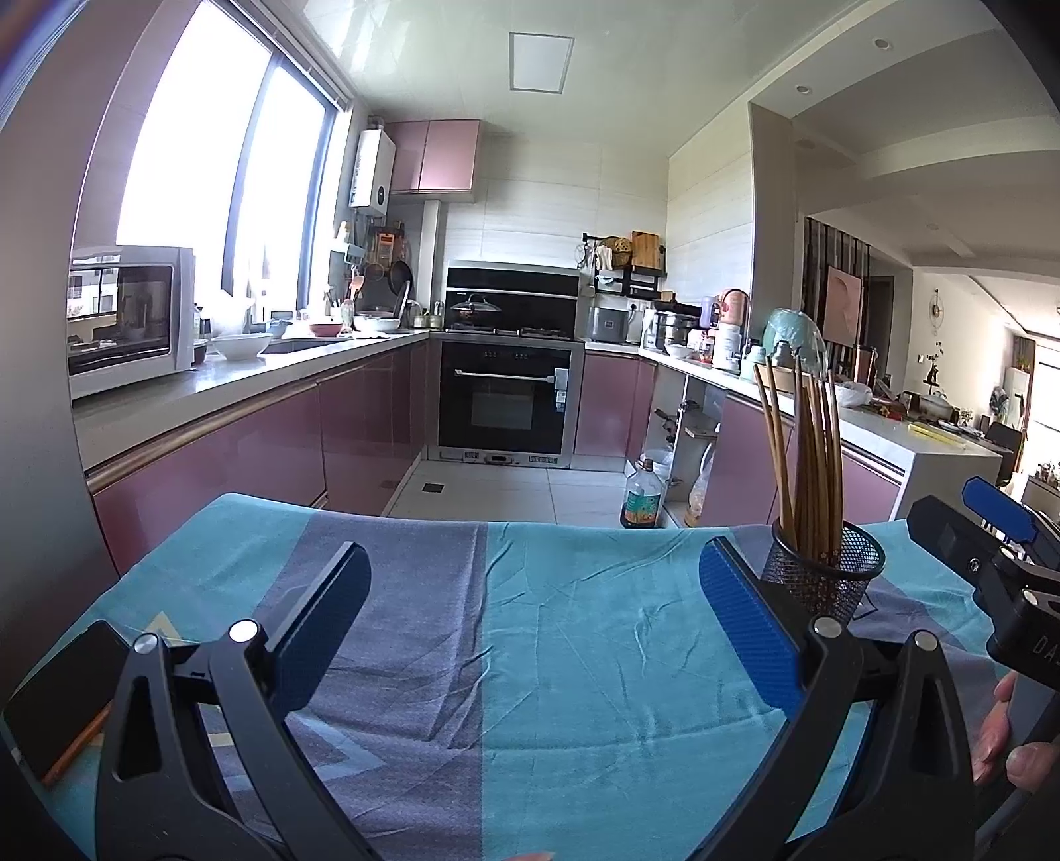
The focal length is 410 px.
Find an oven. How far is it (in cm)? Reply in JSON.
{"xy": [509, 396], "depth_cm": 238.2}
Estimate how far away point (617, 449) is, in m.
2.50
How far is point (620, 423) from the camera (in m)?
2.45
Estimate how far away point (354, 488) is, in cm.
125.2
